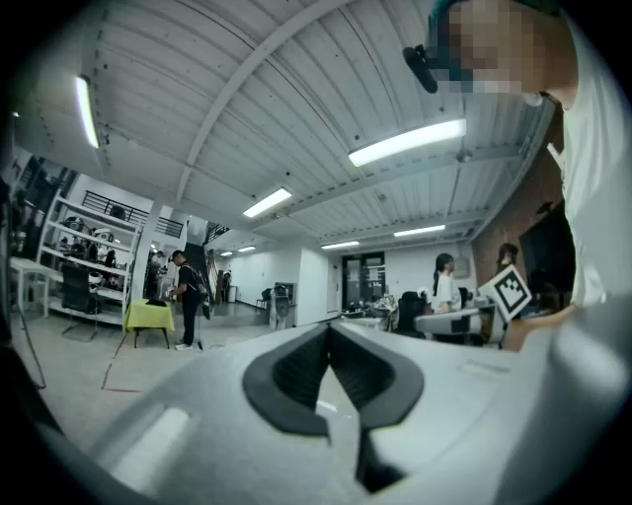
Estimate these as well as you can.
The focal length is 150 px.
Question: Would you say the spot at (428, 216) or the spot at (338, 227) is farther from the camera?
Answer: the spot at (338, 227)

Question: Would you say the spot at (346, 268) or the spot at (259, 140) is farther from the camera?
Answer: the spot at (346, 268)

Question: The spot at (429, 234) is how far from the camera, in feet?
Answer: ~14.0 ft

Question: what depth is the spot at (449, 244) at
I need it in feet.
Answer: ~14.7 ft

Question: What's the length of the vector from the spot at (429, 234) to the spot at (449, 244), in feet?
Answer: ~4.0 ft

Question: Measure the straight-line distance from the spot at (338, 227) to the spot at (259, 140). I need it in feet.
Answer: ~10.7 ft

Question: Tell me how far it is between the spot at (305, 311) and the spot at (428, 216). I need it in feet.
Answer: ~15.1 ft

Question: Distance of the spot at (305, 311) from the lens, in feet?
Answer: ~15.1 ft

